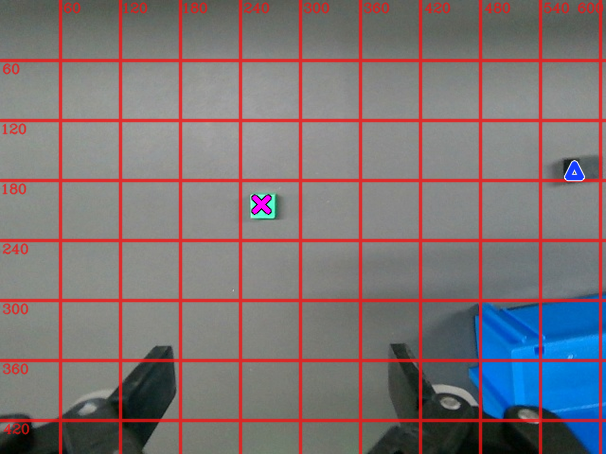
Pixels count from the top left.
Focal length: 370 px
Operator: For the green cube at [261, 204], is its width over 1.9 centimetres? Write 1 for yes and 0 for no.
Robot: 1
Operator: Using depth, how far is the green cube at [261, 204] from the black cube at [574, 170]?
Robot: Around 48.0 centimetres, point to point.
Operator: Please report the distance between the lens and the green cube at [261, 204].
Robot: Roughly 55.5 centimetres from the viewpoint.
